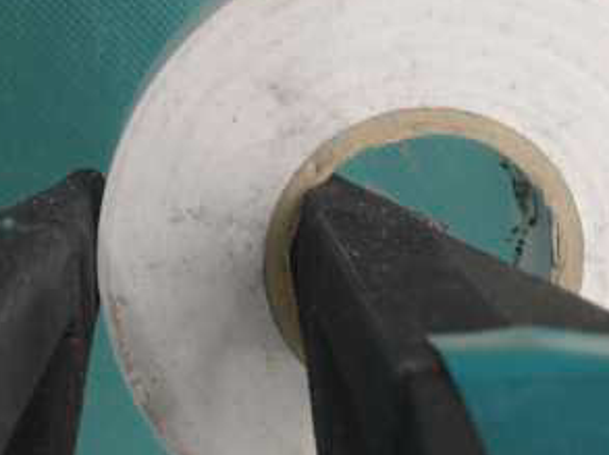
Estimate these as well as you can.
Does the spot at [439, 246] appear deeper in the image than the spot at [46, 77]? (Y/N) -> N.
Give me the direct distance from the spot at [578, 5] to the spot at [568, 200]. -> Around 2.1 cm.
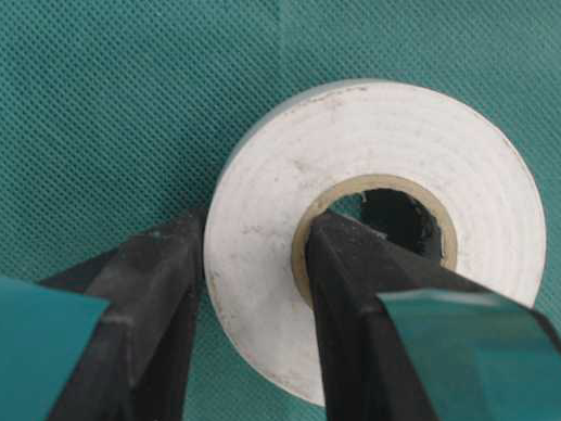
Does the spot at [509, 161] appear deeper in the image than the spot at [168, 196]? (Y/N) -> N.
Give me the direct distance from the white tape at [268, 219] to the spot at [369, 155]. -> Around 2.2 cm.
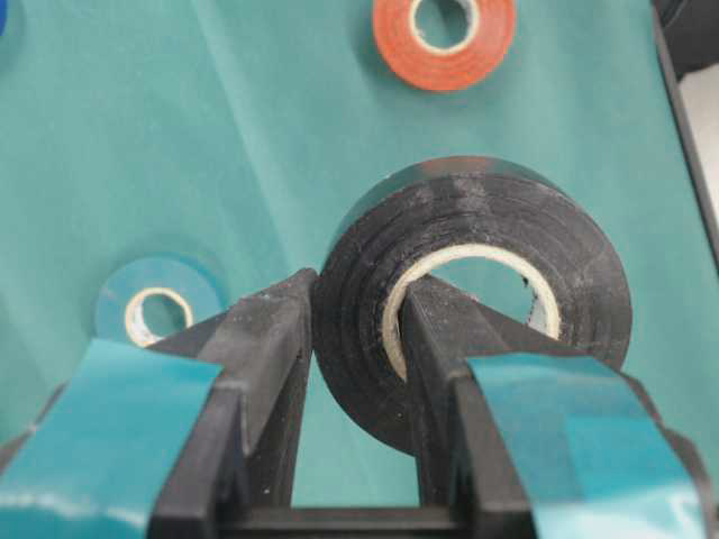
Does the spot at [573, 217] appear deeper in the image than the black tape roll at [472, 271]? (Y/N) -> N.
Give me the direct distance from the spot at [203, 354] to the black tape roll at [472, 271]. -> Around 32.6 cm.
